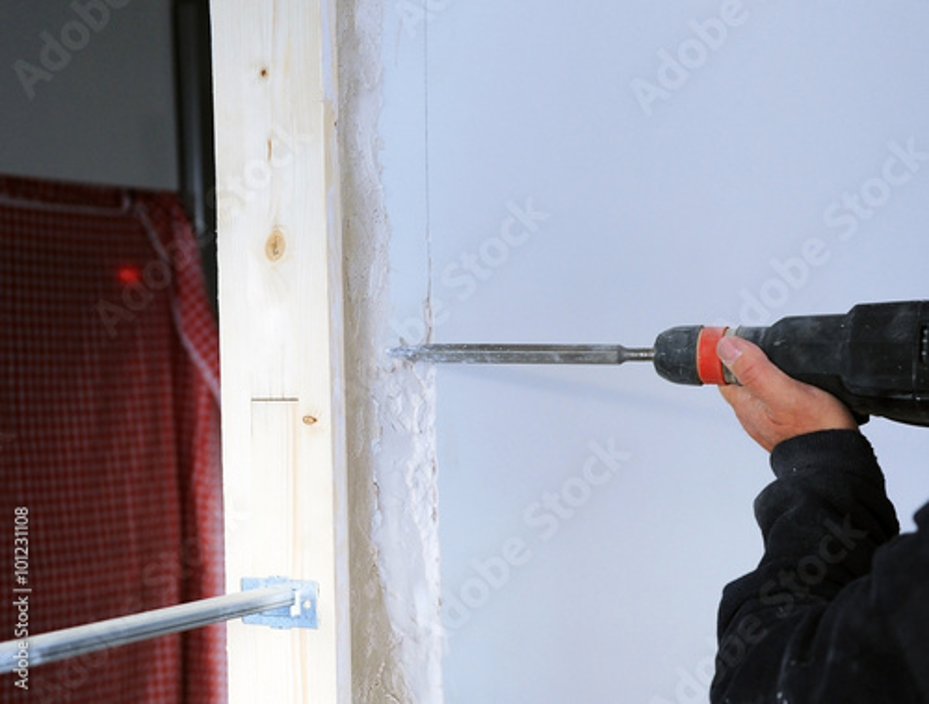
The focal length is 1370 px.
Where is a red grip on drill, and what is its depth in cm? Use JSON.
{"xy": [710, 355], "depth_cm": 110.2}
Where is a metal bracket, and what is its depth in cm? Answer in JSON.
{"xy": [287, 612], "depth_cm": 123.0}
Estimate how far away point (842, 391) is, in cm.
104.6
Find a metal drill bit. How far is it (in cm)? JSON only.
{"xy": [523, 353], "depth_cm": 123.8}
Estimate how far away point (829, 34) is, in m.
1.189
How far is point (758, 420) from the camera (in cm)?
109.4
